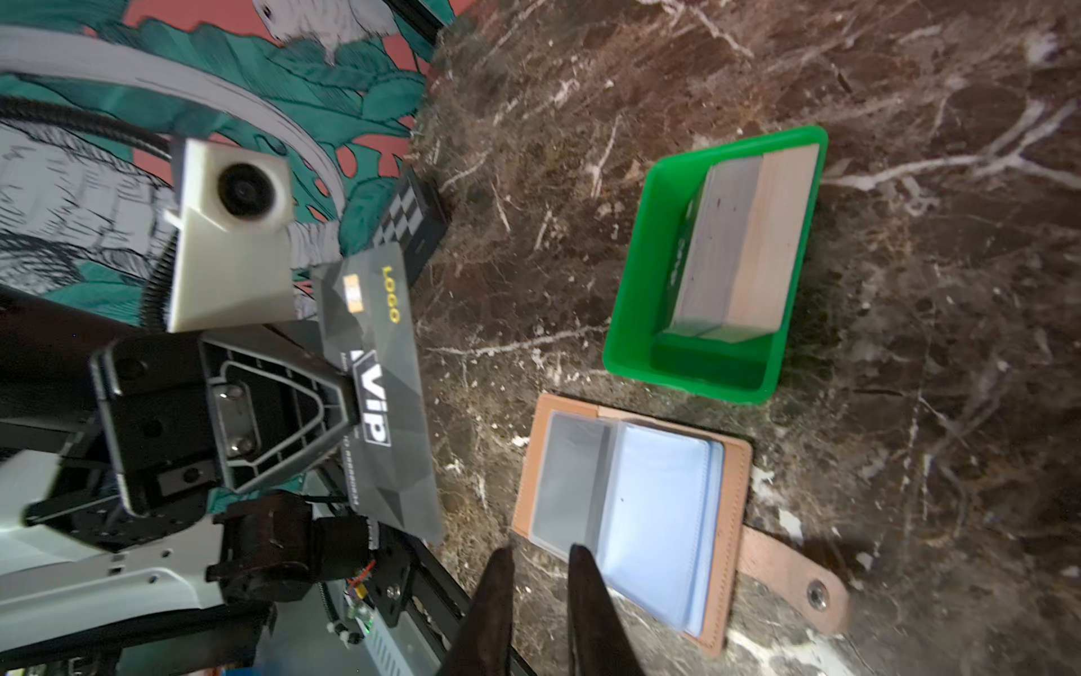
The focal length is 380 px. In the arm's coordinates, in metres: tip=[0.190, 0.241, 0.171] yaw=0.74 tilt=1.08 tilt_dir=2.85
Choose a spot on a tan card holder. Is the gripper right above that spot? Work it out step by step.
Tan card holder: at (749, 552)
Going straight down, the gripper lands at: (736, 539)
Gap right in the image ≈ 0.003 m
Gap up in the image ≈ -0.006 m
Image right, in the arm's axes = (cos(yaw), sin(yaw)) = (cos(0.74), sin(0.74)) = (0.738, 0.674)
Image up, in the arm's axes = (-sin(yaw), cos(yaw)) = (-0.674, 0.738)
Move = gap right × image right + gap up × image up = 0.003 × (0.738, 0.674) + (-0.006) × (-0.674, 0.738) = (0.006, -0.002) m
Goal = tip + move = (0.190, 0.241) + (0.006, -0.002) = (0.196, 0.239) m
Distance to move = √(0.006² + (-0.002)²) = 0.006 m
Lined up (within 0.02 m)? 0.006 < 0.02, so yes
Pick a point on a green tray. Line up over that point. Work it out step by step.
Green tray: at (733, 372)
Going straight down, the gripper lands at: (736, 539)
Gap right in the image ≈ 0.014 m
Gap up in the image ≈ 0.083 m
Image right, in the arm's axes = (cos(yaw), sin(yaw)) = (cos(0.74), sin(0.74)) = (0.738, 0.674)
Image up, in the arm's axes = (-sin(yaw), cos(yaw)) = (-0.674, 0.738)
Move = gap right × image right + gap up × image up = 0.014 × (0.738, 0.674) + 0.083 × (-0.674, 0.738) = (-0.046, 0.071) m
Goal = tip + move = (0.190, 0.241) + (-0.046, 0.071) = (0.144, 0.312) m
Distance to move = √((-0.046)² + 0.071²) = 0.085 m
Lined up already (within 0.02 m)? 0.085 ≥ 0.02, so no
